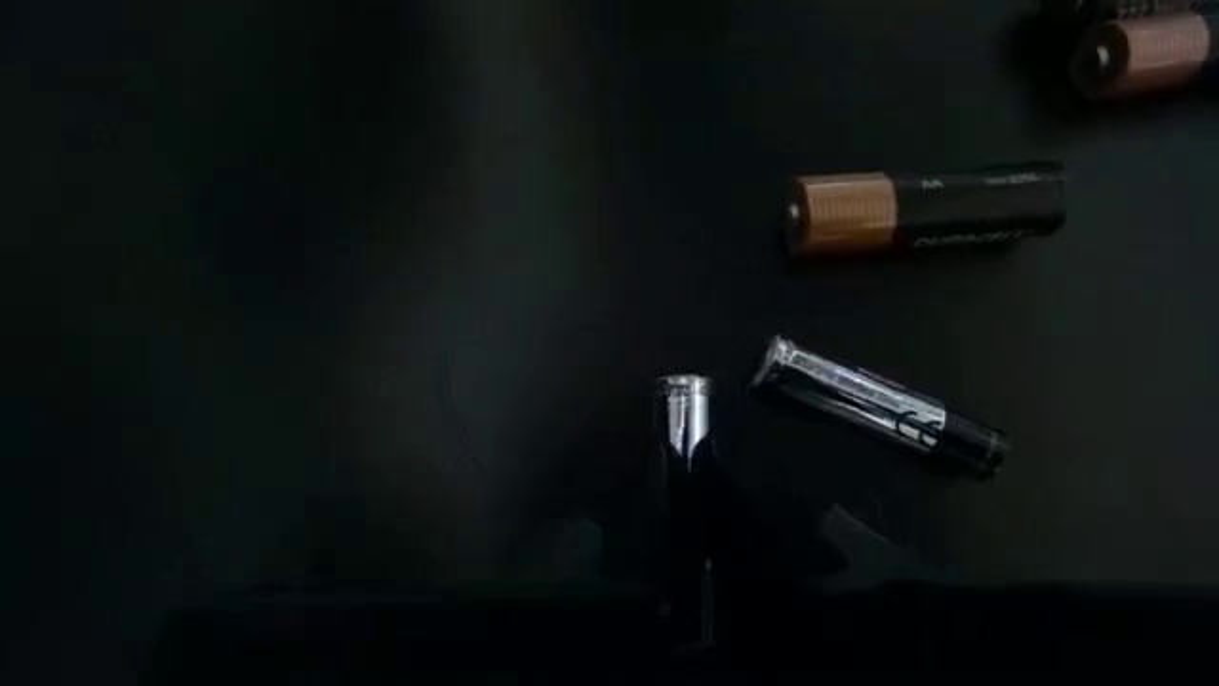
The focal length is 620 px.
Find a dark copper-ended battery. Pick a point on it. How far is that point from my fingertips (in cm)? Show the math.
Where the fingertips would meet: pixel (674, 451), depth ≈ 10.9 cm
Dark copper-ended battery: pixel (861, 212), depth ≈ 9.2 cm
Ahead = object depth − fingertip depth = 9.2 − 10.9 = -1.7 cm
Right of the fingertips ≈ 2.6 cm
Down from the fingertips ≈ -3.8 cm
Total distance = √(ahead² + right² + down²) = √((-1.7)² + 2.6² + (-3.8)²) = 4.9 cm
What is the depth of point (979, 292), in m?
0.100
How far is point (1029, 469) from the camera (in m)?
0.096
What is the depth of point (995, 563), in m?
0.092
